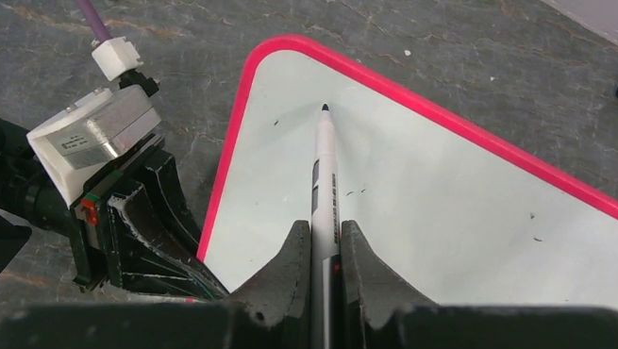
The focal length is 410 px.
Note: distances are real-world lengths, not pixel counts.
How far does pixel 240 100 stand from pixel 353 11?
28.8cm

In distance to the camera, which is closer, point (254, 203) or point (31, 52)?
point (254, 203)

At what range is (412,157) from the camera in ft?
0.653

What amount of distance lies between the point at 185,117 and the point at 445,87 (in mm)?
275

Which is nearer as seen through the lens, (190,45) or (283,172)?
(283,172)

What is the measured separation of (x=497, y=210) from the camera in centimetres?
19.8

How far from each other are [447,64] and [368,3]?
11.1cm

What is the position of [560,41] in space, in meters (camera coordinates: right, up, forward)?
(0.290, 0.153, 0.453)

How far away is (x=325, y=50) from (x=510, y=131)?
31.9 cm

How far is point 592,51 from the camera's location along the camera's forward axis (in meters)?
0.452

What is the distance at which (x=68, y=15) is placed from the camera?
1.424 ft

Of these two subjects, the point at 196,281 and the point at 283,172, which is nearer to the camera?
the point at 283,172

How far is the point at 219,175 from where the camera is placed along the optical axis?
24.8cm

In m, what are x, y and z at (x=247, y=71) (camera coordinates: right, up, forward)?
(-0.030, 0.050, 0.202)

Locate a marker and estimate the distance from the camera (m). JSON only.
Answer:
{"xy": [324, 172], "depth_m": 0.150}

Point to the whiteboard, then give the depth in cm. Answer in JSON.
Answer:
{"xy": [463, 228], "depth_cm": 21.0}

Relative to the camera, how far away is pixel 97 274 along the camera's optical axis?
28.8 cm

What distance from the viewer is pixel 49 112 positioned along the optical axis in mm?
412

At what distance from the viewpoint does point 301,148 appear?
219 mm
